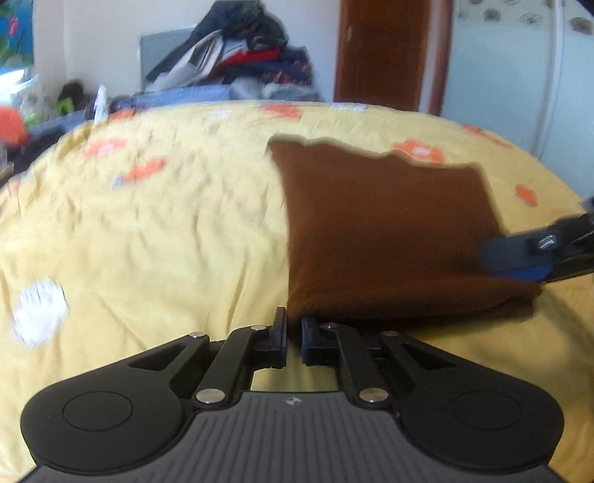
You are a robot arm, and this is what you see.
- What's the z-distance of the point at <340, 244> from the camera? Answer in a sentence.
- The depth is 0.178 m.
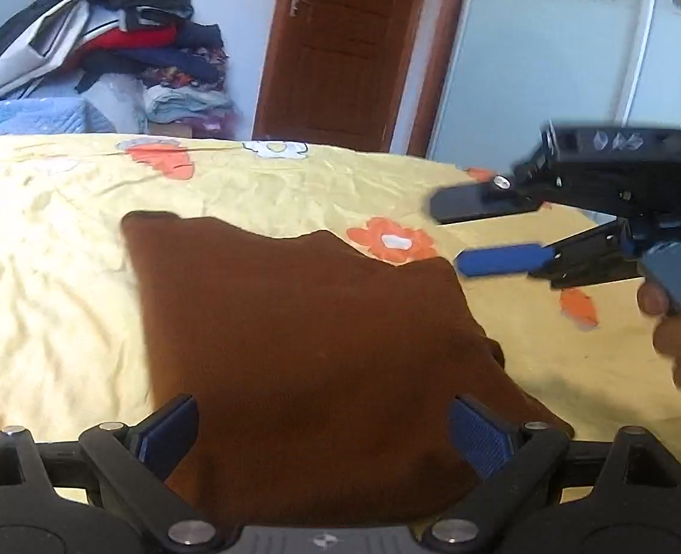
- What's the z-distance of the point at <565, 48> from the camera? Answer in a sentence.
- The depth is 1.016 m.
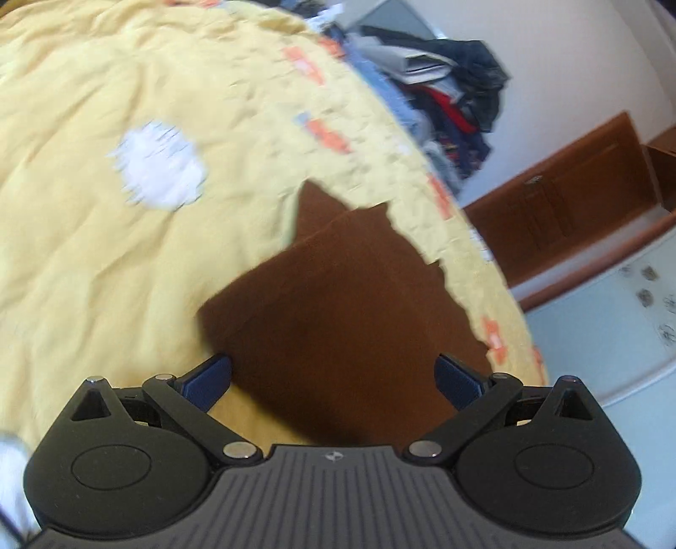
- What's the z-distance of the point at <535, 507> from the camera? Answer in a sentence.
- The depth is 0.037 m.
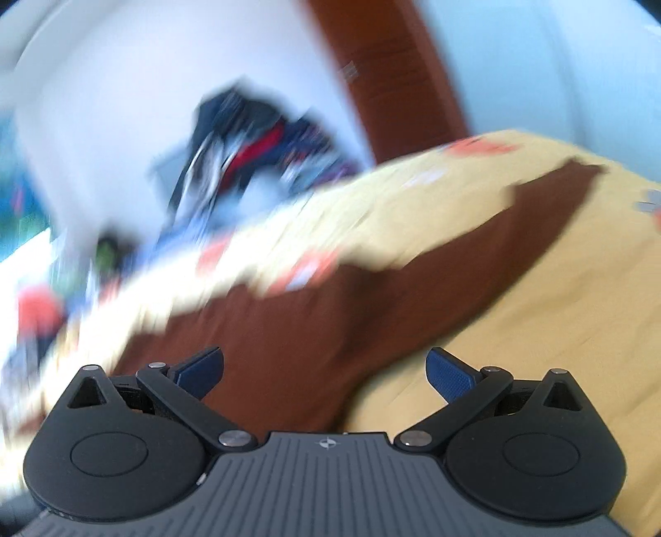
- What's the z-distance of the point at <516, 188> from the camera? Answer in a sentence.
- The depth is 0.331 m.
